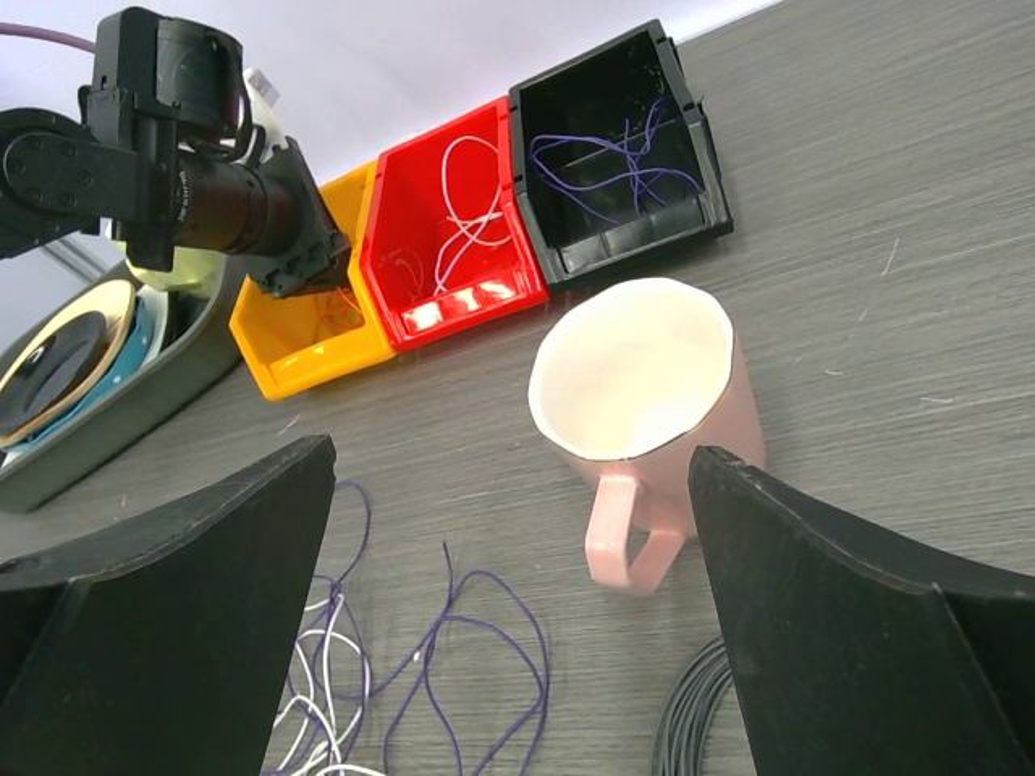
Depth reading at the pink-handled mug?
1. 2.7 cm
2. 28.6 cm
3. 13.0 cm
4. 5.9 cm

2

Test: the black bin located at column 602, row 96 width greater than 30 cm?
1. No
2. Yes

1

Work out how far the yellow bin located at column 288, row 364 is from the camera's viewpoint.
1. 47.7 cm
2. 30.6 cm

1

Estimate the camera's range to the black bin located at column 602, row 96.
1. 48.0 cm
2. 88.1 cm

1

